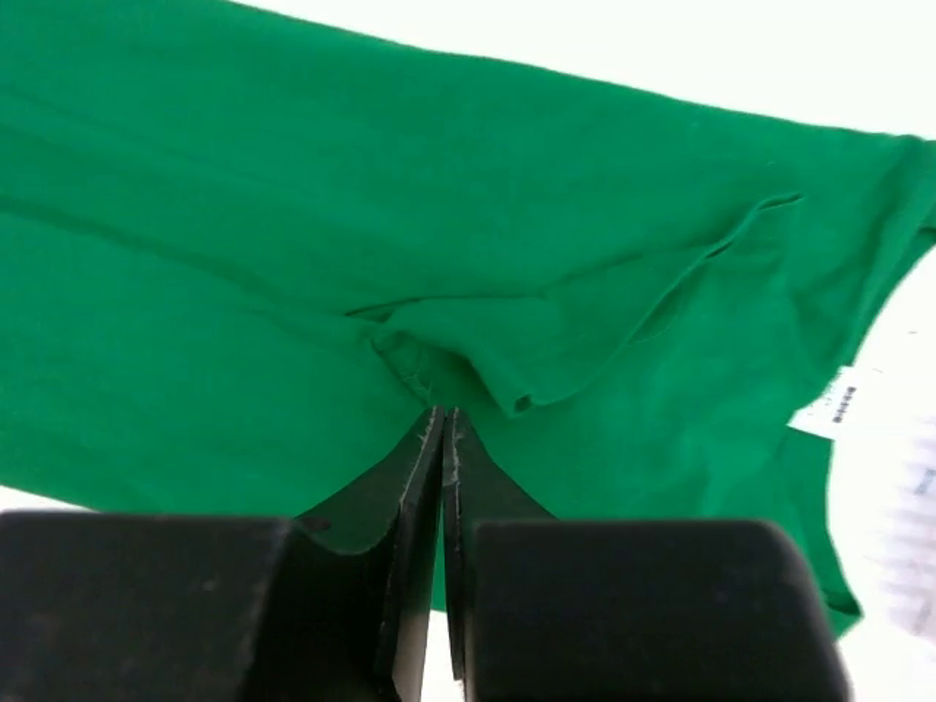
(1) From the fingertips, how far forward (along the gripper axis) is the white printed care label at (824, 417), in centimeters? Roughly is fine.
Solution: 5 cm
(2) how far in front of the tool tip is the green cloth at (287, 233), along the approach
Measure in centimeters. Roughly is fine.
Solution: 11 cm
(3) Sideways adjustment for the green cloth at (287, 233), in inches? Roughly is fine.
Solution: left by 3 in
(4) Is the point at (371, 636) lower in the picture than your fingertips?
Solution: yes
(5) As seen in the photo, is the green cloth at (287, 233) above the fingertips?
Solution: yes
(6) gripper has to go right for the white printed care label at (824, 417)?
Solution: yes
